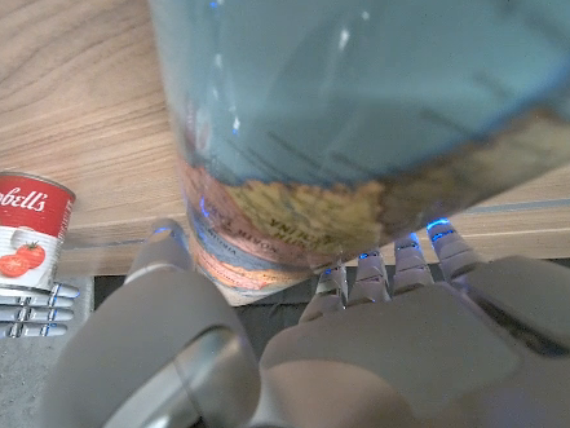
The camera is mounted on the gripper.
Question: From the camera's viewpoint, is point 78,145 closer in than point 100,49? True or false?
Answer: False.

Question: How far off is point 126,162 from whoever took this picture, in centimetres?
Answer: It's 24.8 centimeters away.

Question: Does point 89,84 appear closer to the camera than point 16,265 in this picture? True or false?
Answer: True.

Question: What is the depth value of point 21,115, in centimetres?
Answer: Point 21,115 sits about 19.6 centimeters away.

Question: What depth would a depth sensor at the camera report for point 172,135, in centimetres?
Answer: It's about 21.4 centimeters away.

